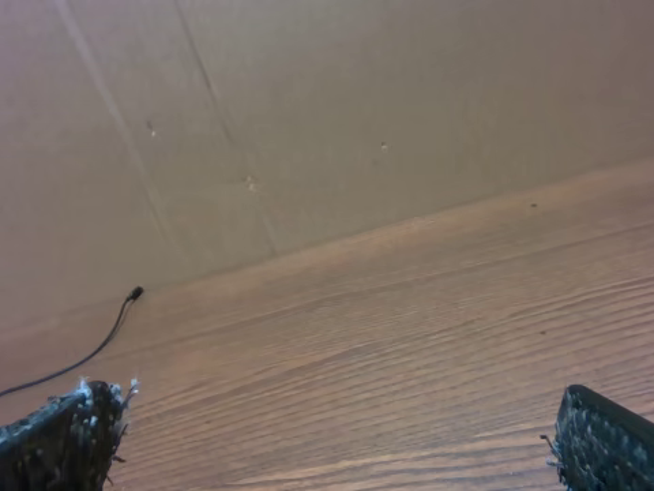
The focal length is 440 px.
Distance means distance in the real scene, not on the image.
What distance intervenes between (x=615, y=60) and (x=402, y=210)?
0.317 meters

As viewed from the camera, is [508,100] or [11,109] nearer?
[508,100]

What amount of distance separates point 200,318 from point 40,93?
36.5 centimetres

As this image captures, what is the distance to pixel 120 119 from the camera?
0.597m

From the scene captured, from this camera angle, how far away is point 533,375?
0.313 meters

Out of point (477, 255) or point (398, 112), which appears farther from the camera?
point (398, 112)

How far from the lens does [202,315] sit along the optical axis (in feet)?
1.873

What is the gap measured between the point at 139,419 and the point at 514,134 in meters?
0.542

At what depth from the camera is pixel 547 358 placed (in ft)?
1.057

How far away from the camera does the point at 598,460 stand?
7.9cm

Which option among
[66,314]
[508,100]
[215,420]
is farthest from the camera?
[66,314]

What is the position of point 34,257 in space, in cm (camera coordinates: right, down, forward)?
(-45.1, 1.8, 69.7)

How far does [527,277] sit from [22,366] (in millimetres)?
651

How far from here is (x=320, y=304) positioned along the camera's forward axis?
49.8cm

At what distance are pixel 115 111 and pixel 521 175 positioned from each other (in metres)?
0.550

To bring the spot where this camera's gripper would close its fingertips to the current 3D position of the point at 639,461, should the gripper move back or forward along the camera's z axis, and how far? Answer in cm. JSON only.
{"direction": "back", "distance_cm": 2.6}

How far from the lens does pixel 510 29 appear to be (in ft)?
1.681

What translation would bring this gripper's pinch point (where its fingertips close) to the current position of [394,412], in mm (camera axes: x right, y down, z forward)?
(47, 90, 232)

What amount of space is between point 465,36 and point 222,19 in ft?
0.960

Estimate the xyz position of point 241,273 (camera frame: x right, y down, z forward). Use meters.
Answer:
(-0.123, 0.041, 0.650)

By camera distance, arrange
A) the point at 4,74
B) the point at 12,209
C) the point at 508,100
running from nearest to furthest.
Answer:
1. the point at 508,100
2. the point at 4,74
3. the point at 12,209

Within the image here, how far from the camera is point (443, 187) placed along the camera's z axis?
602 mm

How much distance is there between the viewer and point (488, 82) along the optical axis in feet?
1.771

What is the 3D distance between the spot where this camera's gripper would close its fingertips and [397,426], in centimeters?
24.4

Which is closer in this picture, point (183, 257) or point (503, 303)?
point (503, 303)

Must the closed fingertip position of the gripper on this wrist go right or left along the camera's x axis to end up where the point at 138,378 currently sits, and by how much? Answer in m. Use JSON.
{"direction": "left", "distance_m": 0.209}

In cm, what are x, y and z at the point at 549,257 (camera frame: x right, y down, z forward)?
(22.3, 1.2, 43.2)
